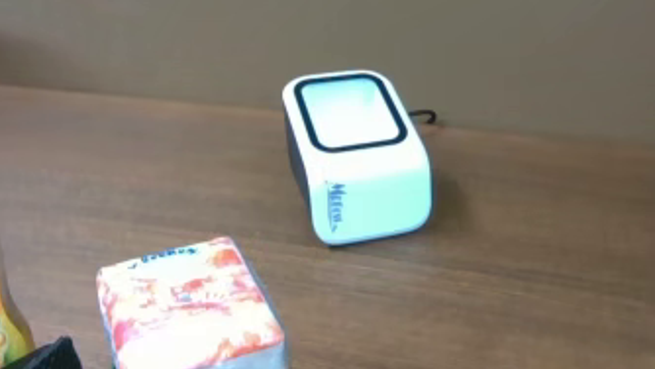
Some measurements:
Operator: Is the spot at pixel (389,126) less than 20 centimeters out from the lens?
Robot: No
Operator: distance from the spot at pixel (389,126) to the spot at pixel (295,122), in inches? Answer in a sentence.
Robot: The spot at pixel (295,122) lies at a distance from the spot at pixel (389,126) of about 3 inches.
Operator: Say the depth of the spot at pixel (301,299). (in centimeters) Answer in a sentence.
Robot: The distance from the camera to the spot at pixel (301,299) is 41 centimeters.
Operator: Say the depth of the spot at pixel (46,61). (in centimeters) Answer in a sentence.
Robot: The spot at pixel (46,61) is at a depth of 74 centimeters.
